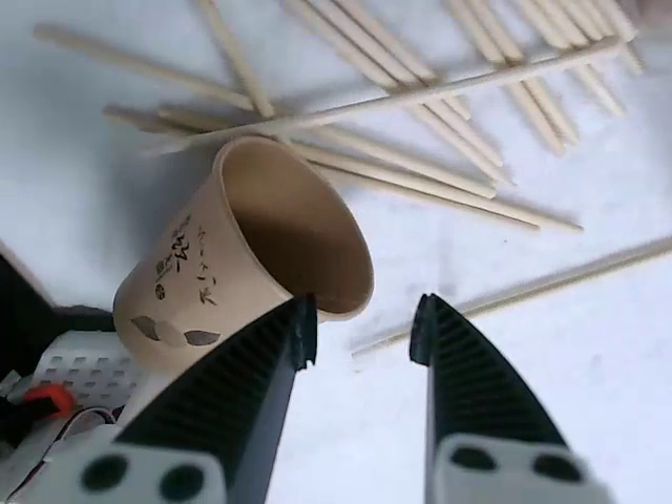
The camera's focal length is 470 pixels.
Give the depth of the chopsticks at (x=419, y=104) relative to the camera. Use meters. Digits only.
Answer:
0.19
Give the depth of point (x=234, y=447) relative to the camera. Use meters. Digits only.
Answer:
0.08
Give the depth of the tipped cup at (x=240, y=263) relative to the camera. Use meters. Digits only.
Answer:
0.14
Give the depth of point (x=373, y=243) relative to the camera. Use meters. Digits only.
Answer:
0.22
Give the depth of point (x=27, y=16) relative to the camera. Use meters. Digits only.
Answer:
0.18
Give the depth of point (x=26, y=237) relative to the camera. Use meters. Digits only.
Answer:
0.22
